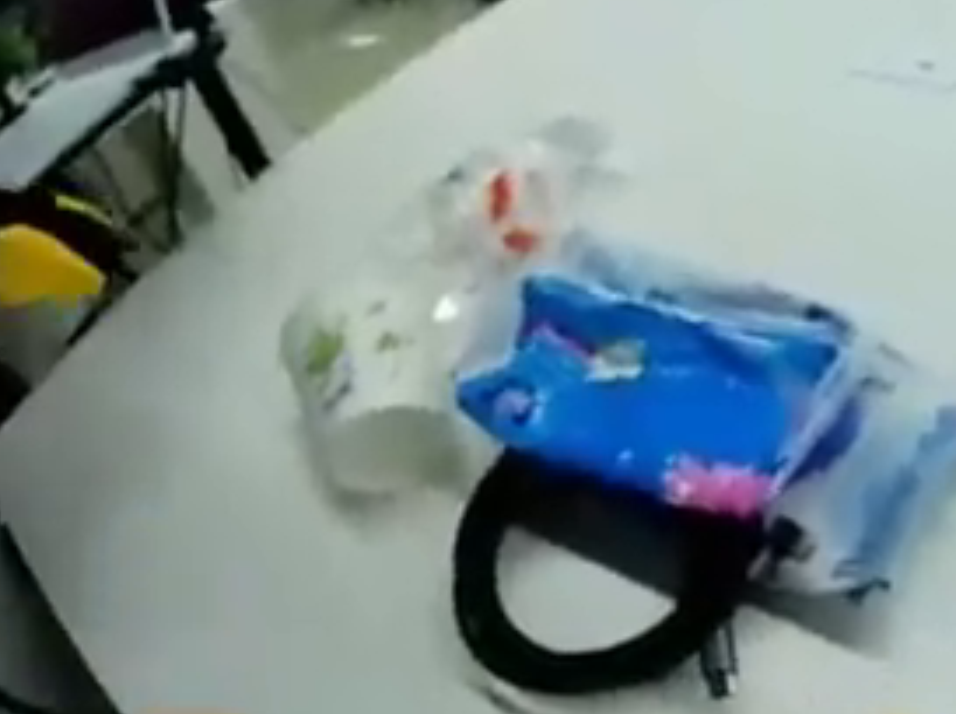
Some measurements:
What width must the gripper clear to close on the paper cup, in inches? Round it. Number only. 3
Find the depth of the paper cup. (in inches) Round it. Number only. 12
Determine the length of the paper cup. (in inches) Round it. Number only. 4
